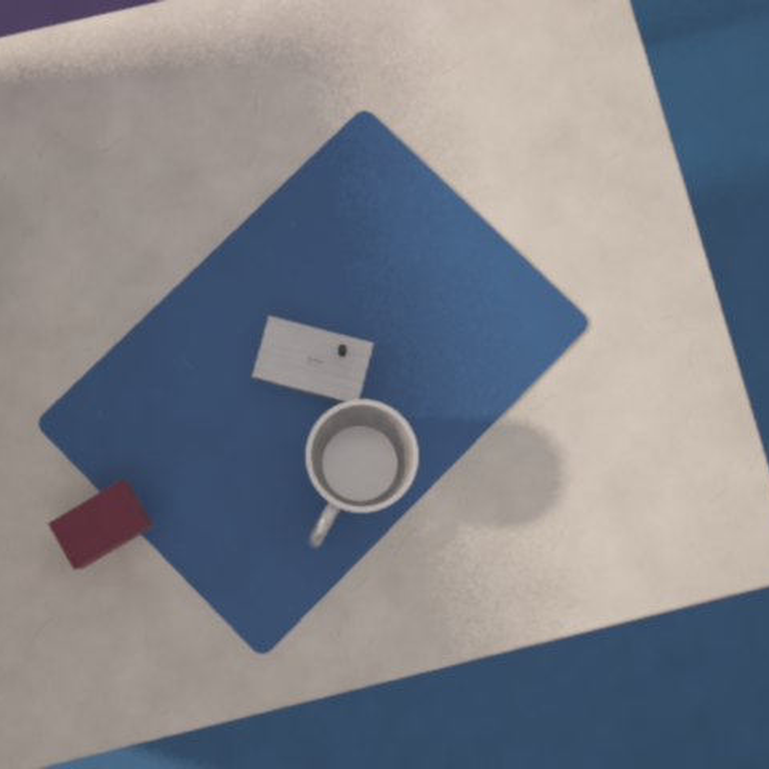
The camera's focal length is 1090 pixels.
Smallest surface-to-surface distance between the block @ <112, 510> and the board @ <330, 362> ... 13.1 cm
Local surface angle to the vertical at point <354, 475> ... 90°
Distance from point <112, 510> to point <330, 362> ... 20.8 cm
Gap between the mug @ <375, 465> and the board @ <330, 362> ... 1.0 cm
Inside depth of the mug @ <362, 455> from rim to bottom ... 8.3 cm
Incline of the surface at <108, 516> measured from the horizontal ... 0°
